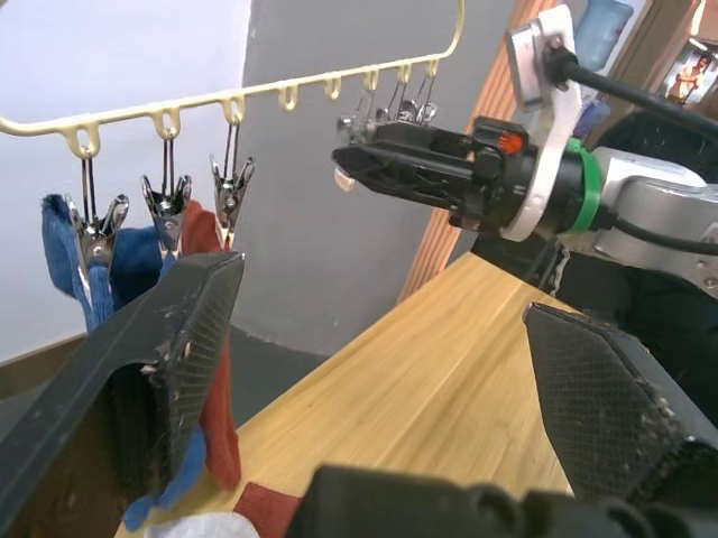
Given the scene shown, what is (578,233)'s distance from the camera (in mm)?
256

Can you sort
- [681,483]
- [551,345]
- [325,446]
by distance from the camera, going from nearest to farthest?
[681,483] < [551,345] < [325,446]

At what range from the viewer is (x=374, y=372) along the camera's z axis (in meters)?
0.496

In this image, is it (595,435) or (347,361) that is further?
(347,361)

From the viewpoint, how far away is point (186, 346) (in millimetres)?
67

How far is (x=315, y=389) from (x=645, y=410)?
1.371 ft

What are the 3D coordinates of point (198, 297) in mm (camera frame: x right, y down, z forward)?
(-26, 5, 72)

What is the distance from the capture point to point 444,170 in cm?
23.6

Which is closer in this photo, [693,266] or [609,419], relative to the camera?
[609,419]

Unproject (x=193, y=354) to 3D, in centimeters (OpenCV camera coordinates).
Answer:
(-2.6, 1.4, 7.0)

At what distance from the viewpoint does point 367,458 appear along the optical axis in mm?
398

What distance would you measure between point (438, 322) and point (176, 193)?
1.471ft

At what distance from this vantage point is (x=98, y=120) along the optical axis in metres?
0.175

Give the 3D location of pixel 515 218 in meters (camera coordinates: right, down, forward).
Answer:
(0.087, -0.028, 0.247)

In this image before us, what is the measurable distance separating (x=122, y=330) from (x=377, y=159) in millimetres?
190

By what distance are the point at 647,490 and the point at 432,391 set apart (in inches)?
17.11

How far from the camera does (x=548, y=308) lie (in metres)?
0.103

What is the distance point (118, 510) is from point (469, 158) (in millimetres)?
230

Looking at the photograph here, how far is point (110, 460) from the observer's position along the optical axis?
6.2 cm

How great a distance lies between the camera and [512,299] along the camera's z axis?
2.230 ft

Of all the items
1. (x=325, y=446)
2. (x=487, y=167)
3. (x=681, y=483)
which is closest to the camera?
(x=681, y=483)

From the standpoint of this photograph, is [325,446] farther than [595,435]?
Yes

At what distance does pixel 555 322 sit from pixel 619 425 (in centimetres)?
2.9
